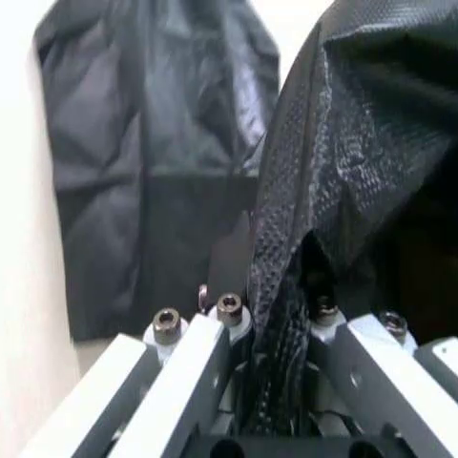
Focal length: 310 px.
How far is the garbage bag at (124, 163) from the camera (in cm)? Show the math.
Real span ≈ 21.4 cm
Edges: (54, 172), (254, 148)
Apparent span = √((254 - 54)² + (172 - 148)²) = 201 px
Distance = focal length × real span / apparent span = 310 × 21.4 / 201 = 33.0 cm
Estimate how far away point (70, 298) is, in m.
0.305
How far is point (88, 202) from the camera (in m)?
0.301
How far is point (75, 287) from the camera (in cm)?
30.4
